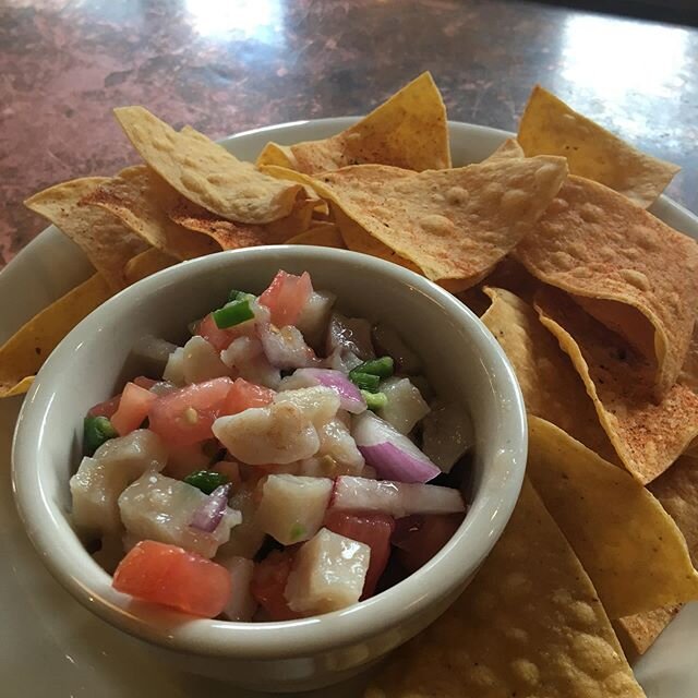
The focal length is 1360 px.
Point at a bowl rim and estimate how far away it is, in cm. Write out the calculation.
Pixel: (265, 634)
Endpoints: (25, 525), (522, 472)
Apparent size = sqrt((522 - 25)**2 + (525 - 472)**2) = 500 px
Real size ~ 9.2 cm
Distance from the camera = focal length * real size / apparent size = 1360 * 9.2 / 500 = 25.0 cm
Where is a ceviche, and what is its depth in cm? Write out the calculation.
Pixel: (273, 464)
Endpoints: (73, 506), (466, 418)
Apparent size = sqrt((466 - 73)**2 + (506 - 418)**2) = 403 px
Real size ~ 7.8 cm
Distance from the camera = focal length * real size / apparent size = 1360 * 7.8 / 403 = 26.3 cm
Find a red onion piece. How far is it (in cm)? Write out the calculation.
Pixel: (390, 452)
Endpoints: (353, 423), (429, 480)
Apparent size = sqrt((429 - 353)**2 + (480 - 423)**2) = 95 px
Real size ~ 1.9 cm
Distance from the camera = focal length * real size / apparent size = 1360 * 1.9 / 95 = 27.2 cm
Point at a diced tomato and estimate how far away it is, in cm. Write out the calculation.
Pixel: (173, 578)
Endpoints: (119, 563), (229, 594)
Apparent size = sqrt((229 - 119)**2 + (594 - 563)**2) = 114 px
Real size ~ 2.0 cm
Distance from the camera = focal length * real size / apparent size = 1360 * 2.0 / 114 = 23.9 cm
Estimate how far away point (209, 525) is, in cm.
24.7
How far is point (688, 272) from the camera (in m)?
0.325
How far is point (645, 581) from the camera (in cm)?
27.9
